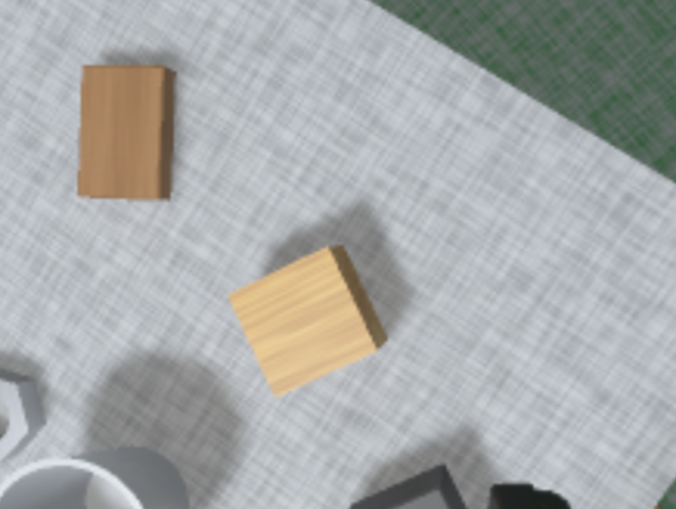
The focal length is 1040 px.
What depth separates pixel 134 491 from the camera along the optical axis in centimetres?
39.4

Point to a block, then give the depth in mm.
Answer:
[308, 318], 415 mm

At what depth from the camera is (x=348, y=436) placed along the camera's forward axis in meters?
0.460

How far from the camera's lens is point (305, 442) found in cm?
46.2

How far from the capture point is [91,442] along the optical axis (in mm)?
477

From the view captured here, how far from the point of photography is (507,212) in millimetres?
449

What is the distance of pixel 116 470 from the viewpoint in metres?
0.401

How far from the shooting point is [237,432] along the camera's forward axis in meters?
0.467
